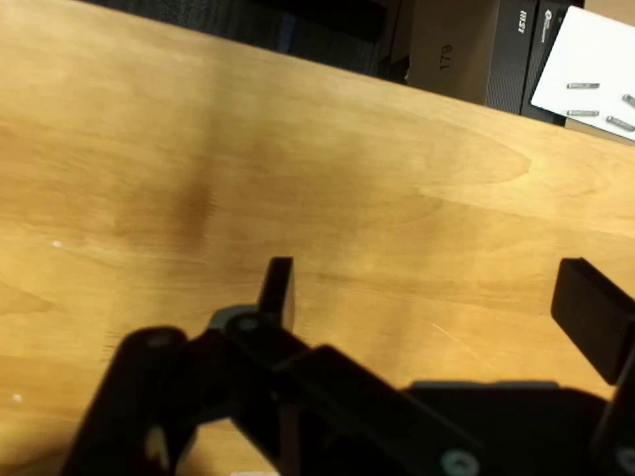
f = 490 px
[request] In three-dimensional space, how far apart are the spot at (138, 441) and the spot at (510, 165) in inches? Roughly is fine. Number only.
[reply] 13
[request] In three-dimensional space, how far apart are the panel located at (628, 70) and the spot at (241, 78) in inches? Roughly is fine. Number only.
[reply] 38
[request] Tell me which of the panel located at (628, 70) and the spot at (241, 78) sits nearer to the lens.
[reply] spot at (241, 78)
[request] Distance from camera: which is greater, the spot at (138, 441) or the spot at (194, 279)?
[reply] spot at (194, 279)
[request] Depth to the spot at (601, 74), please. In inches, please. Roughly is fine. Number only.
[reply] 38
[request] What distance is the spot at (483, 209) from the camera at in inches? Roughly is fine. Number only.
[reply] 14
[request] Please estimate how far the spot at (601, 74) lies from the spot at (483, 209). In inches, please. Roughly is fine. Number only.
[reply] 32
[request] Depth estimate for the spot at (49, 295), please. In inches, please. Roughly is fine. Number only.
[reply] 12
